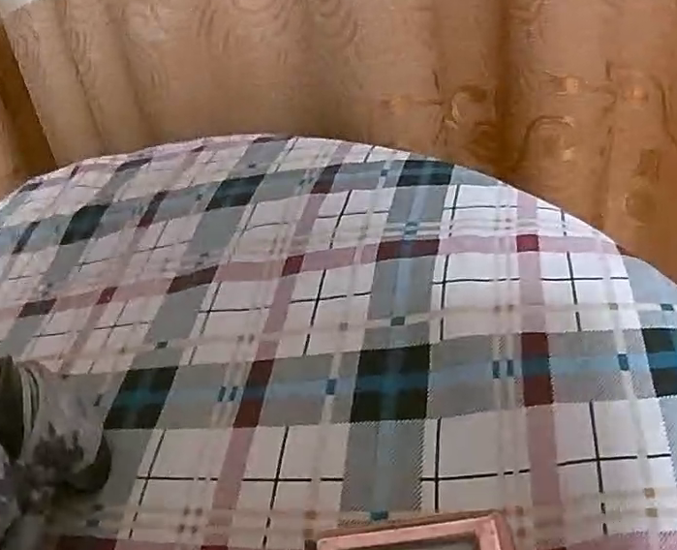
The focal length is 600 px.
Does the point at (639,303) sit beyond the 9 centimeters mark from the camera?
yes
I'm wondering how far the point at (519,140) is from the point at (639,303). Measure in cm.
20.8 centimeters
Depth of the point at (102,304) from the viewer? Measure in cm.
22.8 centimeters
Distance from the point at (102,304) to the point at (34,455)? Measure in cm.
9.8 centimeters
